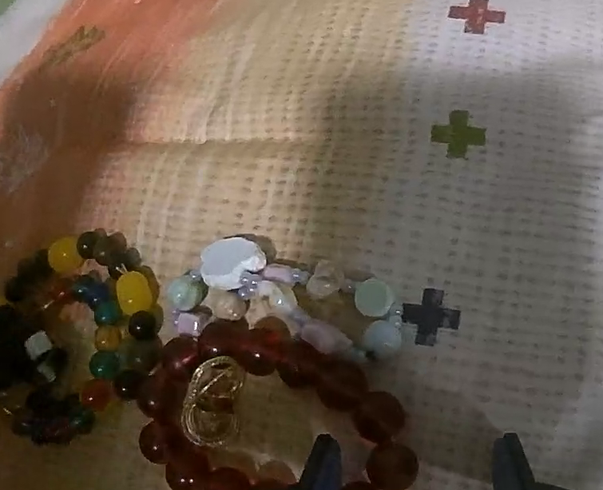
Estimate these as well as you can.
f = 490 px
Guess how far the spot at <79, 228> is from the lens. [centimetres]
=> Looks like 17.0 centimetres.
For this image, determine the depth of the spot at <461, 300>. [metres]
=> 0.123 metres.
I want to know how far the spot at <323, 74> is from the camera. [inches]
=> 6.5 inches or so.
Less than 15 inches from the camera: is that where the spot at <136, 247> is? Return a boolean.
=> true
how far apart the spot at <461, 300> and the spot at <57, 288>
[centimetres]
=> That's roughly 13.8 centimetres.
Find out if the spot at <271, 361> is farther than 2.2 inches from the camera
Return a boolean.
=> true
